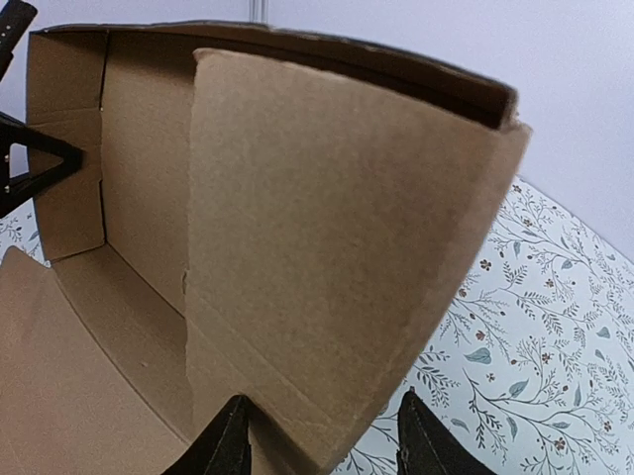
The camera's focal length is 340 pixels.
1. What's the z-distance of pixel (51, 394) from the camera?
0.162 m
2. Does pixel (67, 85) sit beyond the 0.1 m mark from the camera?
yes
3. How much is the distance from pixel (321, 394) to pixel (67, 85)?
0.240 m
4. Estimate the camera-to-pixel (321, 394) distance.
0.074 m
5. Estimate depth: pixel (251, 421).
0.101 m
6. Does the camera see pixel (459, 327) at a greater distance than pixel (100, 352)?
yes
